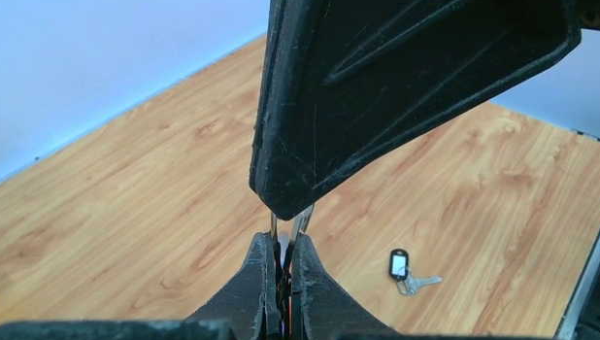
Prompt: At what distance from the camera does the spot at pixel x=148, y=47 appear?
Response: Estimated at 75.1 centimeters.

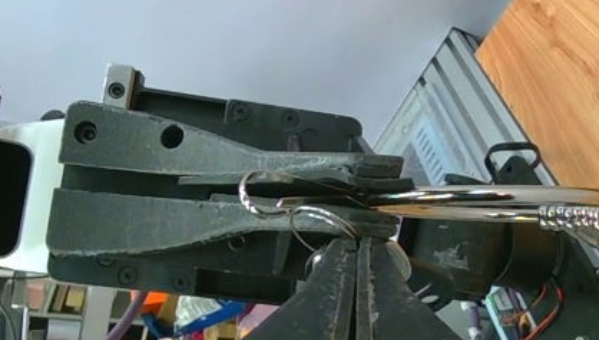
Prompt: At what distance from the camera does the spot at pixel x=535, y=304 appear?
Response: Estimated at 50.3 centimeters.

